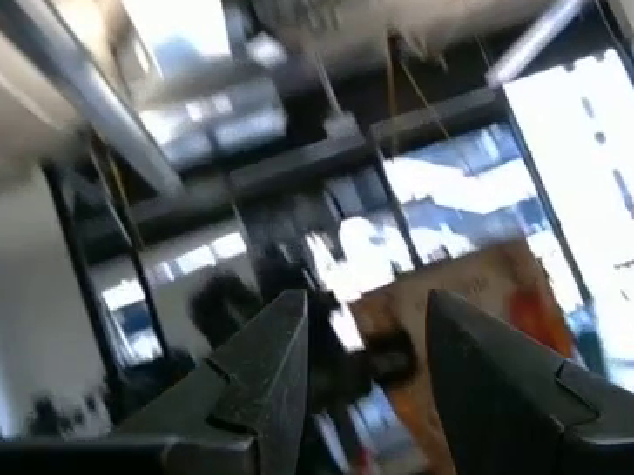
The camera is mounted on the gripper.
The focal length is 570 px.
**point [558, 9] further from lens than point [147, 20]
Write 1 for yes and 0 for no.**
1

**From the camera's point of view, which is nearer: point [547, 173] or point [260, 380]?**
Point [260, 380]

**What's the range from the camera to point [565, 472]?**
Approx. 0.06m

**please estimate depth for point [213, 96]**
Approx. 3.83m

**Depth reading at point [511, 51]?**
Approx. 4.43m

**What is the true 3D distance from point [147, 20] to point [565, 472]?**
Approx. 2.96m

